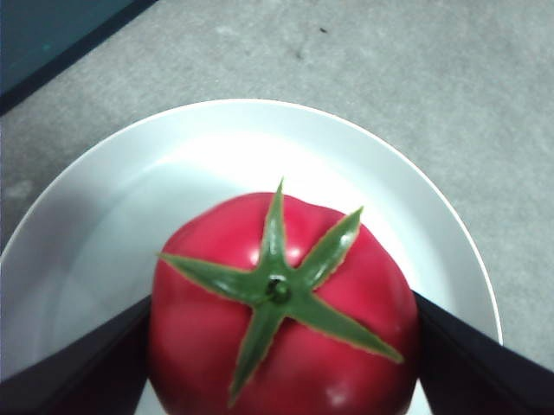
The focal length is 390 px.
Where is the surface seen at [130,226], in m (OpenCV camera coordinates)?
(-0.063, 0.007, 0.161)

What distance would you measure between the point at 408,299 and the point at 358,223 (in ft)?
0.079

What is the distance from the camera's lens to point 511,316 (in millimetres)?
177

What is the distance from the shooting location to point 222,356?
90mm

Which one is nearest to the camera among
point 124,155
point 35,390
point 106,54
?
point 35,390

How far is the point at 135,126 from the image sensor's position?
16.4 cm

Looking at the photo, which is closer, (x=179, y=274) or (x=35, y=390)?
(x=35, y=390)

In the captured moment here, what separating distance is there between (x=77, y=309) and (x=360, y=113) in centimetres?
15.5

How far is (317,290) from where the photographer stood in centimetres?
9.5

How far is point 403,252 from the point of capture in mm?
176

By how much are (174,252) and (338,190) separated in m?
0.096

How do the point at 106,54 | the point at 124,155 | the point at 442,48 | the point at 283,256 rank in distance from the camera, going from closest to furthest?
the point at 283,256
the point at 124,155
the point at 106,54
the point at 442,48

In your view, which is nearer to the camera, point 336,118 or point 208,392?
point 208,392

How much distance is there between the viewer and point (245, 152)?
17.9 cm

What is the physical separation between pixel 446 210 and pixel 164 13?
0.173m

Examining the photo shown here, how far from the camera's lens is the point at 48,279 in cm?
14.6

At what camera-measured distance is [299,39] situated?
8.45 inches

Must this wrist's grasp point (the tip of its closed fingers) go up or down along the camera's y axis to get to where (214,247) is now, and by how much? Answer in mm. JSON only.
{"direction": "up", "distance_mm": 20}

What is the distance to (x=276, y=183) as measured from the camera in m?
0.177

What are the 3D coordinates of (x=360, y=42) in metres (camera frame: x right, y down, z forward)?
(0.043, -0.092, 0.220)

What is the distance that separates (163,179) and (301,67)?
9.6 centimetres

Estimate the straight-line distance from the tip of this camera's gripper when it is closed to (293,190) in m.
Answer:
0.066

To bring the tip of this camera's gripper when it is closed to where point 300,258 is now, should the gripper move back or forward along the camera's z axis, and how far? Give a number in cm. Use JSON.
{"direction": "back", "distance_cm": 2.5}

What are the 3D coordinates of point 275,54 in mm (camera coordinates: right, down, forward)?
(-4, -82, 209)

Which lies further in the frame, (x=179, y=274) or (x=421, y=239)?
(x=421, y=239)

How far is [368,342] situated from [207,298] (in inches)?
1.53

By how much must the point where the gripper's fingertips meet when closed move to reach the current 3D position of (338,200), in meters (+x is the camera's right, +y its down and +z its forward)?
(0.024, -0.033, 0.056)
